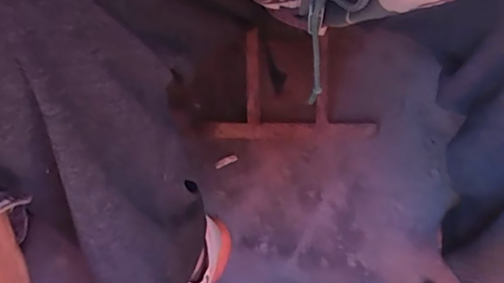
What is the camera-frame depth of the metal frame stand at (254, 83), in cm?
78.5
